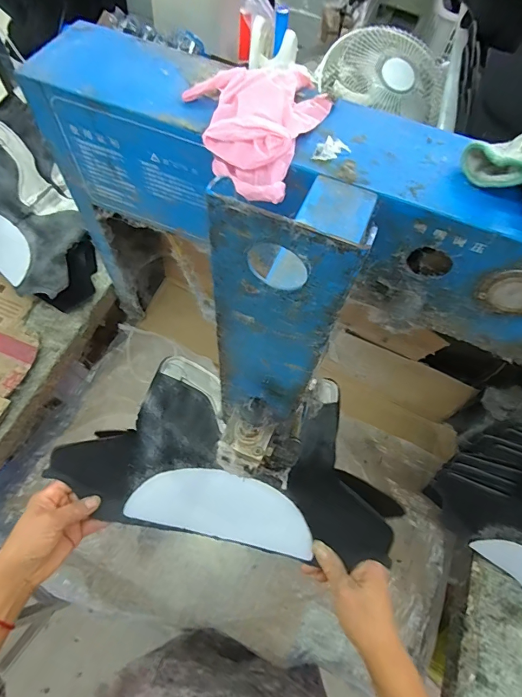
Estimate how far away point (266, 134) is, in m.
0.34
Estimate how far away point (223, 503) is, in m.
0.41
